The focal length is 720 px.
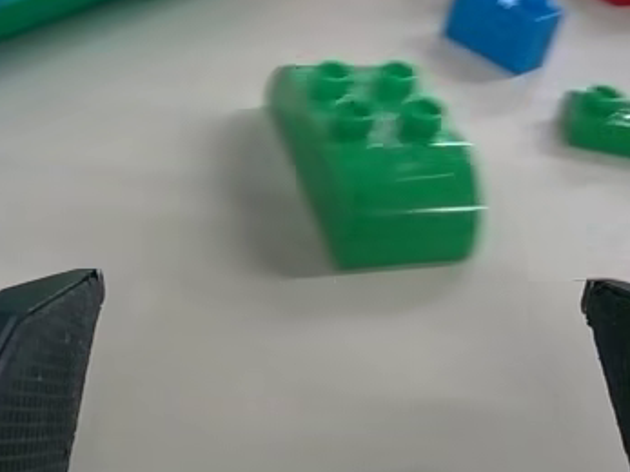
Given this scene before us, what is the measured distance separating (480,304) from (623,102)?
0.288 feet

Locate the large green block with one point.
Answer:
(374, 162)

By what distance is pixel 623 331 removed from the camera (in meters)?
0.091

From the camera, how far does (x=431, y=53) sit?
0.232m

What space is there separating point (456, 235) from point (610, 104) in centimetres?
7.6

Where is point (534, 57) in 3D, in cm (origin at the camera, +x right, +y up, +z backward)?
(6.9, 5.7, -22.9)

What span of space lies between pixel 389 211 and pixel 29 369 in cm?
8.6

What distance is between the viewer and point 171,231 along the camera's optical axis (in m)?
0.149

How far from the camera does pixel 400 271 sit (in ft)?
0.495

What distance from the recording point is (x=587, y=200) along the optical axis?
0.598ft

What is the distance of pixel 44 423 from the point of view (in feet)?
0.251

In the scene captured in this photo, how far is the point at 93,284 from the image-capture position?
0.095 m

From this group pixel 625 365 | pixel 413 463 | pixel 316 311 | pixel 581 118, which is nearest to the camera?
pixel 625 365

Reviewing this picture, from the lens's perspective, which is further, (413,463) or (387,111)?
(387,111)

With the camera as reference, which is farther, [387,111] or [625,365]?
[387,111]

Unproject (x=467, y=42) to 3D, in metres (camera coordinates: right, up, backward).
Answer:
(0.050, 0.064, -0.238)

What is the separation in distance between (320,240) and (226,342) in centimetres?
3.6

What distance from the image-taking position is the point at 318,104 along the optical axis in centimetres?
16.2
